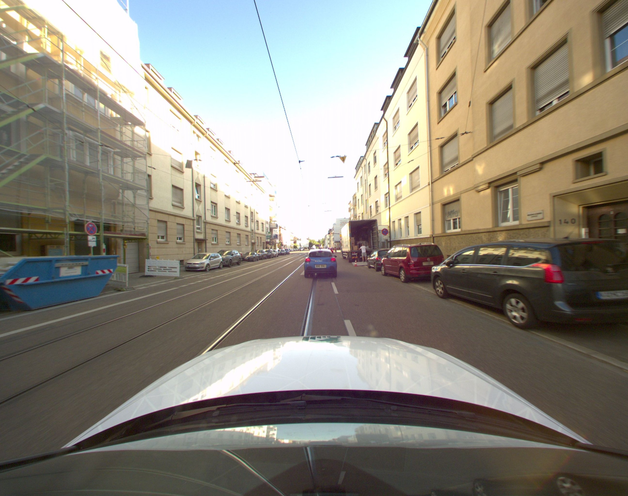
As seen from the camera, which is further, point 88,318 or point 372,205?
point 372,205

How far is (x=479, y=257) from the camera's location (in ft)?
18.2

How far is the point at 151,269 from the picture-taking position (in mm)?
14284

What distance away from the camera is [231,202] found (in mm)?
33598

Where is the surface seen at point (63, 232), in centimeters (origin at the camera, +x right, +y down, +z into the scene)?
(-1073, -58, 989)

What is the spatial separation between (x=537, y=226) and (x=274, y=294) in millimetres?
9181

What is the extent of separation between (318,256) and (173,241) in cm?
1507

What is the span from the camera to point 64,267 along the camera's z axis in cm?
771

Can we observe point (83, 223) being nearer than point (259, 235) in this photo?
Yes

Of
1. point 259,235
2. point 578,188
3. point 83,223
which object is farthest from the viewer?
point 259,235

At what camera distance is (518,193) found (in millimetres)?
8738

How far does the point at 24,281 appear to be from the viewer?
667cm

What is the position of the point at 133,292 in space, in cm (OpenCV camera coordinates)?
(-729, 180, 923)

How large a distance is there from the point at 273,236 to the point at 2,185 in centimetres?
5511

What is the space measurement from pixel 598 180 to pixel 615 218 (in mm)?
1127

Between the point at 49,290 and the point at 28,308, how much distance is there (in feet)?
1.97

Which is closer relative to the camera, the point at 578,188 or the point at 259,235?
the point at 578,188

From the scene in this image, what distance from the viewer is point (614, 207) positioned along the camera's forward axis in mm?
6365

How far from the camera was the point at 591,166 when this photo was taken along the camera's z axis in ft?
22.9

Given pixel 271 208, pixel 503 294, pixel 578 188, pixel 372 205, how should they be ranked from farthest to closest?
pixel 271 208 > pixel 372 205 > pixel 578 188 > pixel 503 294

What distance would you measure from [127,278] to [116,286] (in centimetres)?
91

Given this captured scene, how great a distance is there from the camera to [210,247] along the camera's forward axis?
27.0 m

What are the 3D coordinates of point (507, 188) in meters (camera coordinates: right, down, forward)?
(7.71, -2.33, 9.55)
